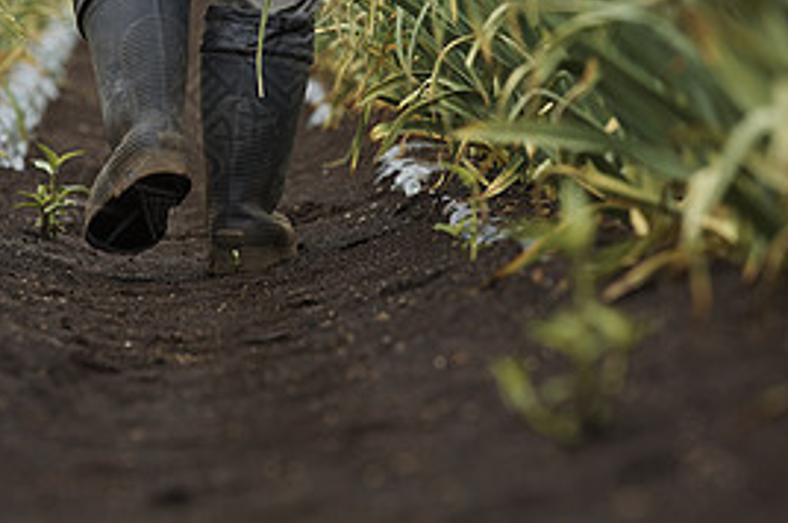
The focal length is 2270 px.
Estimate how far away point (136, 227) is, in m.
3.392
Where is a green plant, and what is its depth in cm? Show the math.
Location: (574, 342)
Edge pixels: (566, 442), (580, 192)
Size in the image = sqrt((580 - 566)^2 + (442 - 192)^2) = 250 px
Real size ≈ 25.4 cm
Distance from the camera = focal length * real size / size in the image = 2270 * 25.4 / 250 = 230.6 cm
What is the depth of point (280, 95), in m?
3.573
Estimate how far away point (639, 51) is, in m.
2.546
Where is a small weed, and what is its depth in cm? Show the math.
Location: (51, 192)
Edge pixels: (48, 236), (57, 154)
Size in the image = sqrt((57 - 48)^2 + (236 - 154)^2) = 82 px
Real size ≈ 13.7 cm
Distance from the camera = focal length * real size / size in the image = 2270 * 13.7 / 82 = 379.3 cm
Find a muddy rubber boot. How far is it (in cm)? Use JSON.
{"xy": [139, 110], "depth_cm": 341.6}
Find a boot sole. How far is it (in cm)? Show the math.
Location: (136, 213)
Edge pixels: (92, 245), (189, 177)
Size in the image = sqrt((189 - 92)^2 + (245 - 177)^2) = 118 px
Real size ≈ 17.6 cm
Distance from the camera = focal length * real size / size in the image = 2270 * 17.6 / 118 = 338.6 cm
